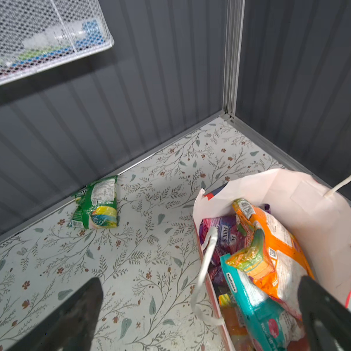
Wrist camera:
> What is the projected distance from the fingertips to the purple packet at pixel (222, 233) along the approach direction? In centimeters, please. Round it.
16
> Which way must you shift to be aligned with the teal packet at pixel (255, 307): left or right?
right
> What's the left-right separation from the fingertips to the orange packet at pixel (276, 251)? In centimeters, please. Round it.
right by 10
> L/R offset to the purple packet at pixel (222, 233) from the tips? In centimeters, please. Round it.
right by 4
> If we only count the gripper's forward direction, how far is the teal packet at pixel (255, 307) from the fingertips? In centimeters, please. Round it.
8
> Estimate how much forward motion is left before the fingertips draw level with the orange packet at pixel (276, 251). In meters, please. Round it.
0.11
